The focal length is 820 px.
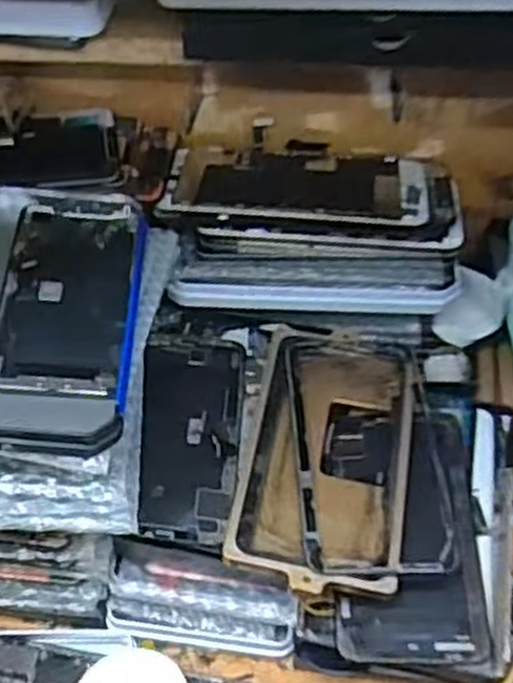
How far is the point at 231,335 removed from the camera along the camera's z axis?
0.50m

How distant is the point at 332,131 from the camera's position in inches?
21.30

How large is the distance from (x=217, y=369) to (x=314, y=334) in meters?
0.06

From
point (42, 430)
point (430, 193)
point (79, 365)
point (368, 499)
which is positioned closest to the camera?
point (42, 430)

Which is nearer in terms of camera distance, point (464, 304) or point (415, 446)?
point (415, 446)

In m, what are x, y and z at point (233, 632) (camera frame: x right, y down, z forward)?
(-0.011, 0.151, 0.412)

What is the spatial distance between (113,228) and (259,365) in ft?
0.38

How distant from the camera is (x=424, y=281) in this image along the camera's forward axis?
49.5 centimetres

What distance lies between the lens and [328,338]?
0.50m

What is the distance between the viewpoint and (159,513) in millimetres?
408

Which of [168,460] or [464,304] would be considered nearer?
[168,460]

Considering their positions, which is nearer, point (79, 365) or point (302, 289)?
point (79, 365)

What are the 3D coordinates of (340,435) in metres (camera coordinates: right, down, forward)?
(0.048, 0.055, 0.480)

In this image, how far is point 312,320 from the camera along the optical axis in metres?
0.52

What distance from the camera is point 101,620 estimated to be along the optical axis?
0.41 m

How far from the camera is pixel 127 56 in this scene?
442 millimetres

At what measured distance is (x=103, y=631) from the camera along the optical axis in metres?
0.41

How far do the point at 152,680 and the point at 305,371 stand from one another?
0.677 ft

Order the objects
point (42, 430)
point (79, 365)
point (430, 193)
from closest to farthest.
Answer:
point (42, 430)
point (79, 365)
point (430, 193)

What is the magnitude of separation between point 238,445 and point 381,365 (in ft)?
0.33

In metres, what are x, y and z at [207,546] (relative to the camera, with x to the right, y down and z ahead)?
(-0.024, 0.102, 0.400)

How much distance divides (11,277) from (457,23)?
23.9 centimetres

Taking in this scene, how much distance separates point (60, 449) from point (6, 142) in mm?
230
